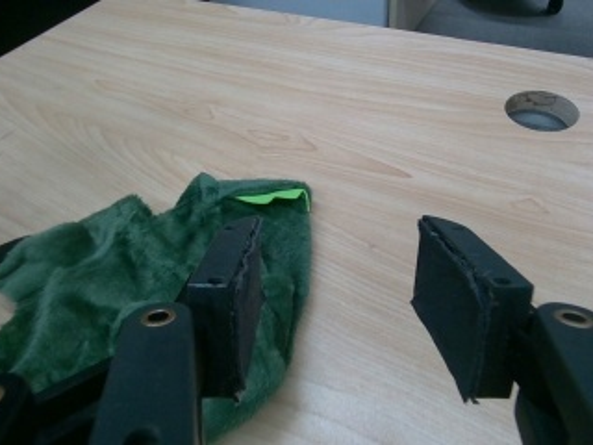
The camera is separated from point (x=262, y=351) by 165 millimetres.
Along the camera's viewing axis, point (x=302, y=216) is 236 millimetres out.
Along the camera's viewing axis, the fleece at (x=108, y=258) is 226 millimetres out.
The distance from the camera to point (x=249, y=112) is 334 millimetres.
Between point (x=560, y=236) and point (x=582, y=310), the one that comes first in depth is point (x=582, y=310).
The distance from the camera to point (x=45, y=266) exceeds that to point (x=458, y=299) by 141 millimetres.
